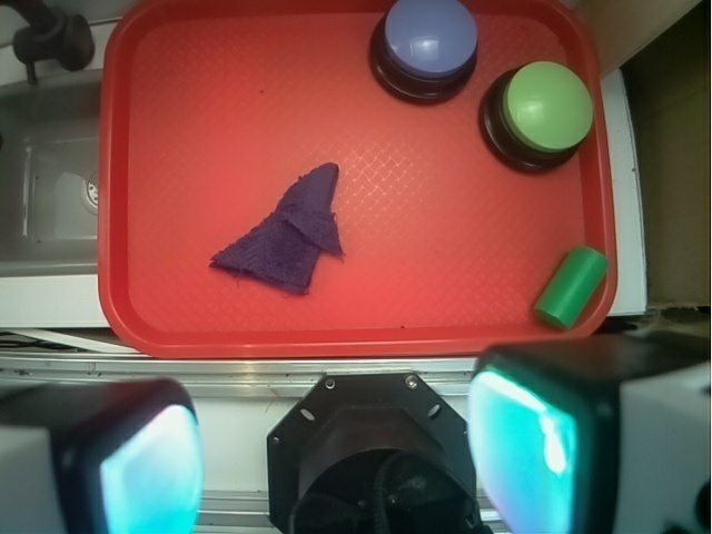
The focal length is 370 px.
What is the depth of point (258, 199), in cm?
28.9
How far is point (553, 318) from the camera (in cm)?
27.7
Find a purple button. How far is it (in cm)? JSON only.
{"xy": [425, 43], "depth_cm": 27.3}
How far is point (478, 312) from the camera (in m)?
0.292
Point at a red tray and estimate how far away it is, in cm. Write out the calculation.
Position in the image: (168, 334)
Edge pixels: (99, 179), (609, 179)
Size in pixels = 609 - 99 = 510 px
Real size ≈ 41.2 cm
Distance from the camera = focal length · real size / size in pixels = 370 · 41.2 / 510 = 29.9 cm
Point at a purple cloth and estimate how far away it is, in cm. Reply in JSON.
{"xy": [286, 237], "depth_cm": 27.2}
